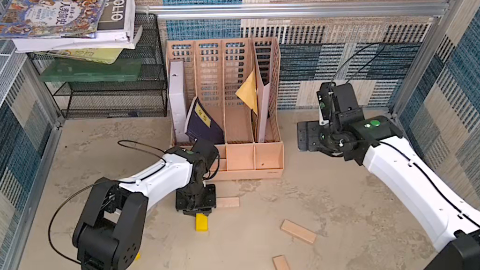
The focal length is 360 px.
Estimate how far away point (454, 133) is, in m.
0.985
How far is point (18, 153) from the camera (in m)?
1.039
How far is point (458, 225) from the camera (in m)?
0.467
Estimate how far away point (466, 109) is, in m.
0.930
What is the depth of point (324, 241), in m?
0.934
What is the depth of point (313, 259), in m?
0.905
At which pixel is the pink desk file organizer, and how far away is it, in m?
(239, 89), 0.922 m
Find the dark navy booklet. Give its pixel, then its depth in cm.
(198, 119), 105.0 cm
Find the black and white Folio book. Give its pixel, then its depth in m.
(117, 30), 0.810 m
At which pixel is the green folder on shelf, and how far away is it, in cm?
(76, 70), 99.1 cm
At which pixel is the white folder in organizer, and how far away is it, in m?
(177, 91), 0.993 m
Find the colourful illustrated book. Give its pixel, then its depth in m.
(38, 17), 0.819 m
